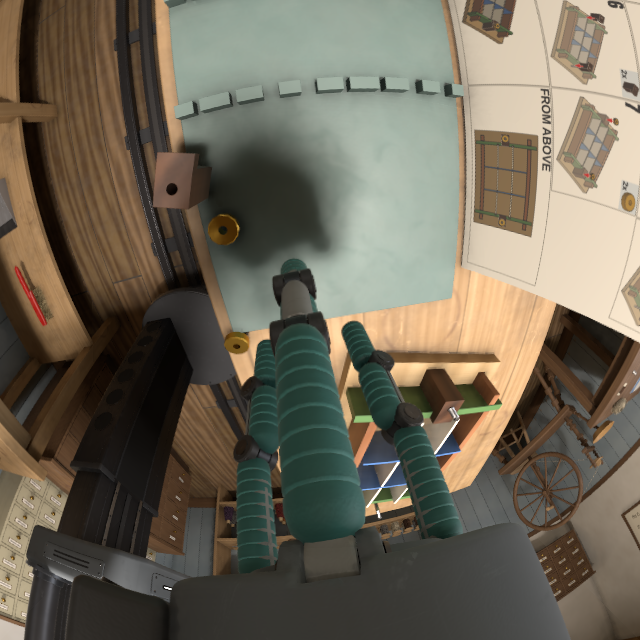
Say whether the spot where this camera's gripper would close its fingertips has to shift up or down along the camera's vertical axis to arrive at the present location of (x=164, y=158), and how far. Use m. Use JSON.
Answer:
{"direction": "up", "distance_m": 0.121}

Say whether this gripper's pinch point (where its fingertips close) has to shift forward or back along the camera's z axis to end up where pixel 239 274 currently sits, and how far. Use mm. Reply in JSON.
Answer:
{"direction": "forward", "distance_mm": 109}

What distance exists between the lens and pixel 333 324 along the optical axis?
0.341 meters

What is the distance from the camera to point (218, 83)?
184 mm

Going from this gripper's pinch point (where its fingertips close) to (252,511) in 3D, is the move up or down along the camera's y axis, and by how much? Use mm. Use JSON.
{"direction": "down", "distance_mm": 71}

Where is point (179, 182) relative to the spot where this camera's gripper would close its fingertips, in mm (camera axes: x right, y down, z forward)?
(-93, -105, 0)

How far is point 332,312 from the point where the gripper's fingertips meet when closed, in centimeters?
14.9

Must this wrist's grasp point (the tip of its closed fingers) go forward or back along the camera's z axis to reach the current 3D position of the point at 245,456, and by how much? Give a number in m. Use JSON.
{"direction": "back", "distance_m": 0.057}

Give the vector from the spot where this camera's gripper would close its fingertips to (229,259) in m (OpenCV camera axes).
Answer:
(-0.082, -0.066, 0.100)

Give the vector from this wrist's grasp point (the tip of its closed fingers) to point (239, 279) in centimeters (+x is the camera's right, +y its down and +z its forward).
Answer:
(-7.5, -4.7, 11.2)

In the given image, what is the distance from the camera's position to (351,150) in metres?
0.234

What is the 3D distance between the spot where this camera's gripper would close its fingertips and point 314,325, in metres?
0.087

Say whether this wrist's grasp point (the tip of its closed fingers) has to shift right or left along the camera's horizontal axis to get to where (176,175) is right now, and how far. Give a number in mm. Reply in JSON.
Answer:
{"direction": "left", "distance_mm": 95}

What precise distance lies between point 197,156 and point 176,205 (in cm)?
3.9

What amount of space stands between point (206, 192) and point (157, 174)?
2.44 inches

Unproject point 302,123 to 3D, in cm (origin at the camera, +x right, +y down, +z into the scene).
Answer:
(-1.5, -17.4, 21.6)

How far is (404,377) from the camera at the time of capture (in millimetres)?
371

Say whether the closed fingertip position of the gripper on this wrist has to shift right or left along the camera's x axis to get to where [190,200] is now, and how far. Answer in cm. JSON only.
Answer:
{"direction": "left", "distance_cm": 8.7}

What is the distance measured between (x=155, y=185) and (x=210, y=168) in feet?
0.209

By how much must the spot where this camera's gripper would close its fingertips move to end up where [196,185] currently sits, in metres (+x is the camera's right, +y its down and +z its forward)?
(-0.087, -0.109, 0.017)
